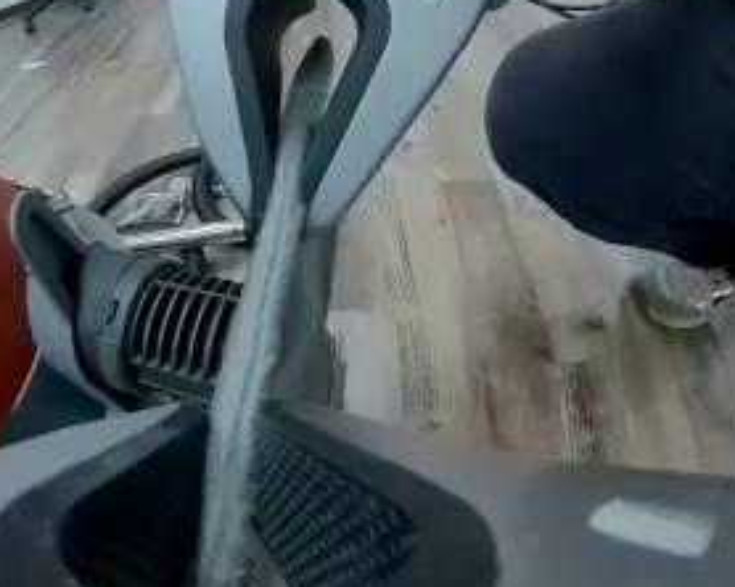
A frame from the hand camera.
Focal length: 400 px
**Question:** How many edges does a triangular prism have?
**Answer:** Nine edges

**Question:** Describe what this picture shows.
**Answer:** A close-up from a gripper's camera shows grey gripper parts with dark inserts and a long grey strip, next to a dark ribbed part, above a wood-look floor with someone's leg at the right.

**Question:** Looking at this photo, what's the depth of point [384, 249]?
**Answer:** 60.0 centimeters

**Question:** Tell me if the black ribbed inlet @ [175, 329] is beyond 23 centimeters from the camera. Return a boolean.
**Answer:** false

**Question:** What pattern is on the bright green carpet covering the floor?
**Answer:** The floor isn't bright green carpet; it has a wood-plank look in beige and grey-brown.

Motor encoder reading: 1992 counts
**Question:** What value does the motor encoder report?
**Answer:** The motor encoder reports 1992 counts.

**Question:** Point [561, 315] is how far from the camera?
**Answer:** 55.6 centimeters

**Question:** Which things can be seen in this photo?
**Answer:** Grey gripper parts, a long grey strip, a dark ribbed part, a red-orange surface, a dark curved tube, a leg, wood-look floor

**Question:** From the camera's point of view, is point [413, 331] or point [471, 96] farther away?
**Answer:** point [471, 96]

